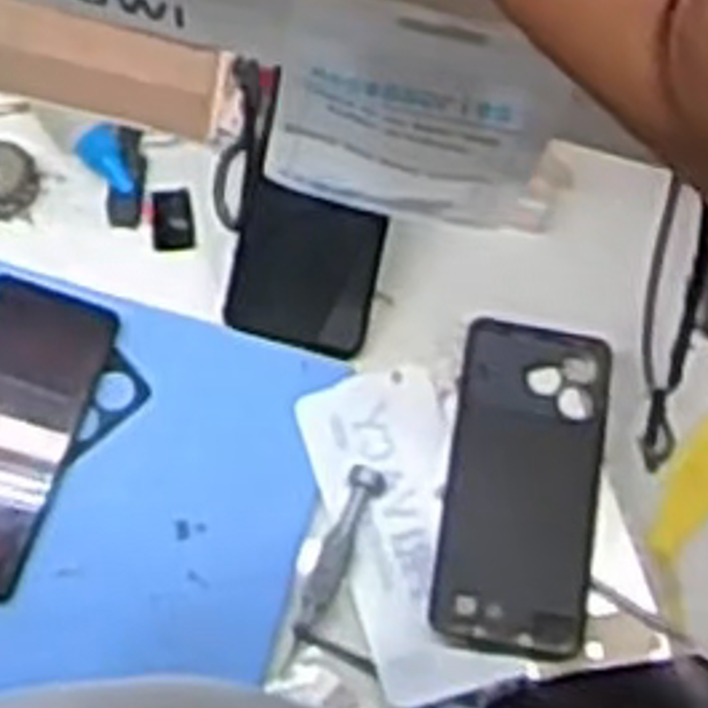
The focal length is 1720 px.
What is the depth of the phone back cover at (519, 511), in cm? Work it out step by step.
Edge pixels: (540, 326), (502, 654)
Real size ≈ 16.8 cm
Size in pixels = √((540 - 502)² + (654 - 326)²) = 330 px
Distance from the camera = focal length × real size / size in pixels = 1720 × 16.8 / 330 = 87.6 cm
